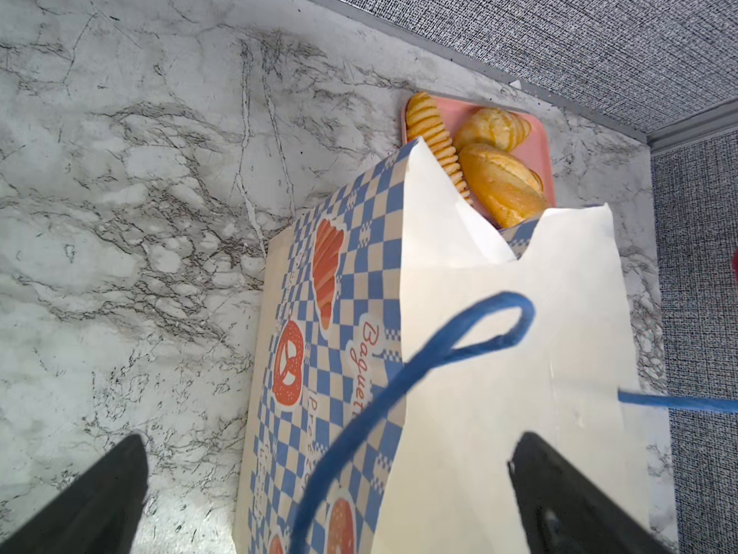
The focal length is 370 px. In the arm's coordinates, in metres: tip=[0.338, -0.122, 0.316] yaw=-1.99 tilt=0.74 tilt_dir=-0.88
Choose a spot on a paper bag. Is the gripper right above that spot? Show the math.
Paper bag: pixel (392, 255)
Where the gripper would land: (203, 352)
Error right in the image: about 0.050 m
Error up in the image: about 0.056 m
Image right, in the arm's axes = (cos(yaw), sin(yaw)) = (cos(-1.99), sin(-1.99)) = (-0.407, -0.913)
Image up, in the arm's axes = (-sin(yaw), cos(yaw)) = (0.913, -0.407)
Move = error right * image right + error up * image up = 0.050 * (-0.407, -0.913) + 0.056 * (0.913, -0.407) = (0.031, -0.068) m
Goal = tip + move = (0.338, -0.122) + (0.031, -0.068) = (0.369, -0.190) m
Length of the move = sqrt(0.031^2 + (-0.068)^2) = 0.075 m
Lined up (within 0.02 m)? 0.075 >= 0.02, so no
